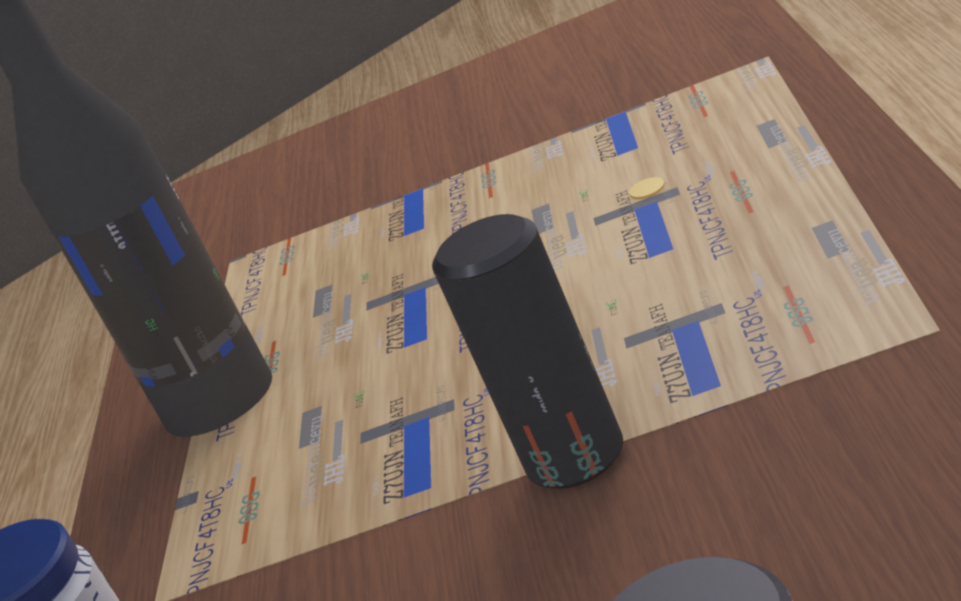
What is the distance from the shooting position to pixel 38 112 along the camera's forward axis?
0.888 metres

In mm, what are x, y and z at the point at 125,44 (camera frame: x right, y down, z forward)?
(-731, -526, 3227)

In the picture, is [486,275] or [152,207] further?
[152,207]

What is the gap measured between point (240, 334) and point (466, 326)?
274 mm

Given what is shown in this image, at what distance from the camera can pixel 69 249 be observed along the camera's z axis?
922 millimetres

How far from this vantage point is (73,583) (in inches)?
27.54

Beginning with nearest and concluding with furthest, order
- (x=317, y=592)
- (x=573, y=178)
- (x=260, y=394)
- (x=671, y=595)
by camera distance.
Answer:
(x=671, y=595), (x=317, y=592), (x=260, y=394), (x=573, y=178)

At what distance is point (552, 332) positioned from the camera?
0.739 metres

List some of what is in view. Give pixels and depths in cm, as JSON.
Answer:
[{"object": "coin", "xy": [646, 188], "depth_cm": 102.6}]

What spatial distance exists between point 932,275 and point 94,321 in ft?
7.330

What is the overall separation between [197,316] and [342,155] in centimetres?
38.0

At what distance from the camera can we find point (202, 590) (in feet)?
2.715

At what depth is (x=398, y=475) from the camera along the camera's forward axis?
2.785ft

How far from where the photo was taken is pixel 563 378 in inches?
29.46

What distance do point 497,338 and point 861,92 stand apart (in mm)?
415

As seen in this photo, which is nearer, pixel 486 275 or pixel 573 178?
pixel 486 275

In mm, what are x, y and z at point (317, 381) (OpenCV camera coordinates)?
(-101, 50, 976)

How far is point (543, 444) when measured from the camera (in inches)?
30.04
